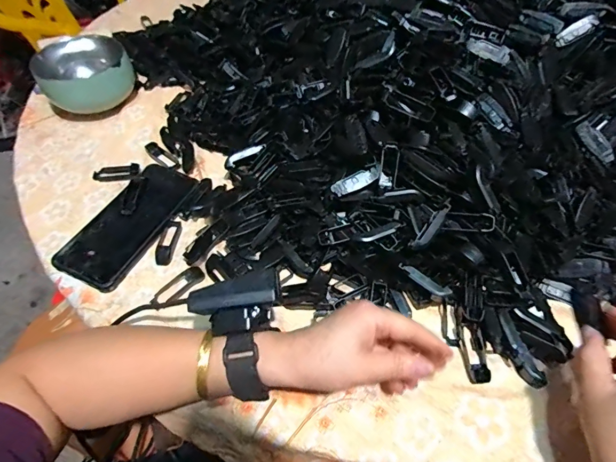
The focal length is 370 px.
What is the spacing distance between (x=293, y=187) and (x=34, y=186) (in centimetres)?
32.8

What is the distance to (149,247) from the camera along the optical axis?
15.69 inches

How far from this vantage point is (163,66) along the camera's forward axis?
1.897ft

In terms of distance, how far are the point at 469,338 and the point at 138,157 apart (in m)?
0.442

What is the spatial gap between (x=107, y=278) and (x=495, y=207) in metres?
0.387

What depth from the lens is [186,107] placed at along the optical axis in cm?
52.9

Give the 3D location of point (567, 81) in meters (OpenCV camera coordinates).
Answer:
(0.299, -0.172, 0.423)

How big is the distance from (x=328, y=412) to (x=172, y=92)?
1.650ft

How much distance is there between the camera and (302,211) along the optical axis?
39.6 centimetres

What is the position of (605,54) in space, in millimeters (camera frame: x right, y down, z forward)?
(331, -197, 410)

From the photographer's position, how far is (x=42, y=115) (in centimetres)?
54.2

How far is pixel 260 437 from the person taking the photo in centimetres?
30.1

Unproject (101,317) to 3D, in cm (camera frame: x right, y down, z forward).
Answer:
(-19.9, 8.4, 35.5)

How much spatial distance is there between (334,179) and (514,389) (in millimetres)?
260

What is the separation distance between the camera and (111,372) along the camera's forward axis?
0.285m

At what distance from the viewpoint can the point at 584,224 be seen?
37.5 centimetres

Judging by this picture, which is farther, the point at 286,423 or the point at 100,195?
the point at 100,195

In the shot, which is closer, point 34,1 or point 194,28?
point 194,28

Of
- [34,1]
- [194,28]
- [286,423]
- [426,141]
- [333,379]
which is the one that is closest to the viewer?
[333,379]

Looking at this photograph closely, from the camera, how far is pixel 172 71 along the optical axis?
1.883 feet

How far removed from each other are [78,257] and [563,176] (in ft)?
1.659

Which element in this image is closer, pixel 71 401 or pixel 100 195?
pixel 71 401

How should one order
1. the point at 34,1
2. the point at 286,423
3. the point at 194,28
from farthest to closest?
the point at 34,1 > the point at 194,28 > the point at 286,423
